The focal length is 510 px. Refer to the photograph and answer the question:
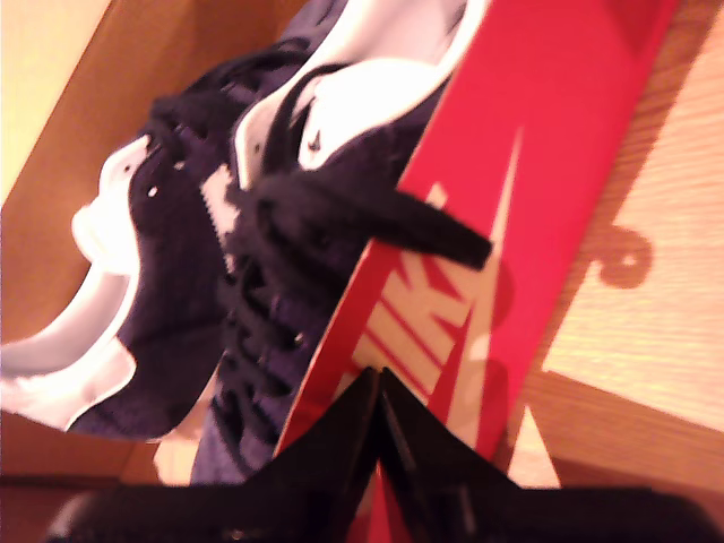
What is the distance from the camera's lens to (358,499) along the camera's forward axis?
95mm

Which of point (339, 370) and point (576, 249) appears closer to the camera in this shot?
point (339, 370)

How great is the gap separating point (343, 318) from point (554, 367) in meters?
0.090

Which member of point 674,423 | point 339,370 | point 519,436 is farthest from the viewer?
point 519,436

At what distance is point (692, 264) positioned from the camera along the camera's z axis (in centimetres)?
15.8

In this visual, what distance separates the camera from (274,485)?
7.8cm

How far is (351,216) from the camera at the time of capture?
121 mm

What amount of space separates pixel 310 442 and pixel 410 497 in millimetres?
20

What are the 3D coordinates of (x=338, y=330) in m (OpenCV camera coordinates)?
(-0.007, 0.014, 0.121)

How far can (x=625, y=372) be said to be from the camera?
0.524 feet

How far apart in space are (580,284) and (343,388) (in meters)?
0.099

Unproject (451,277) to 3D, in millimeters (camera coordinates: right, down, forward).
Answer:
(23, 2, 140)

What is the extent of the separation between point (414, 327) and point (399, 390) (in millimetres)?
25

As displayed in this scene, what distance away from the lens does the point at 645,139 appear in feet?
0.597

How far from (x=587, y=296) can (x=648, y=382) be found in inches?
1.32

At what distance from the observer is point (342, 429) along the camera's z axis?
96 mm

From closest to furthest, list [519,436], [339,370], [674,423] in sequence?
[339,370]
[674,423]
[519,436]

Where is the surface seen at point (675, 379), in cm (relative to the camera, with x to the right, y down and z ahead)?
(8.9, 3.1, 15.0)

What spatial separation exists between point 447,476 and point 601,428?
0.100 m

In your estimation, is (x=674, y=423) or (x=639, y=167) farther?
(x=639, y=167)

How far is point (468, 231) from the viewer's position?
129 mm

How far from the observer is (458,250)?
0.424 feet

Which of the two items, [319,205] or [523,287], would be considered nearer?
[319,205]
